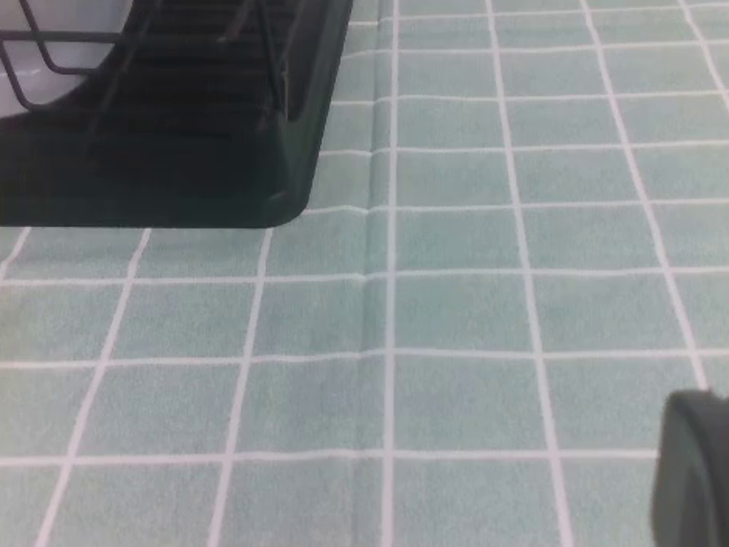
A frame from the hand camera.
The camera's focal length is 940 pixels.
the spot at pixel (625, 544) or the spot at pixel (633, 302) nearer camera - the spot at pixel (625, 544)
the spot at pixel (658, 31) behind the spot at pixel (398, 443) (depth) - 18 cm
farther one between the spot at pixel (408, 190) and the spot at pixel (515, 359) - the spot at pixel (408, 190)
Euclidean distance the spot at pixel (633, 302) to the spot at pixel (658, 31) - 20 cm
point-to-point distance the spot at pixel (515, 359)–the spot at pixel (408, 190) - 10 cm
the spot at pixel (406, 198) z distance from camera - 37 cm
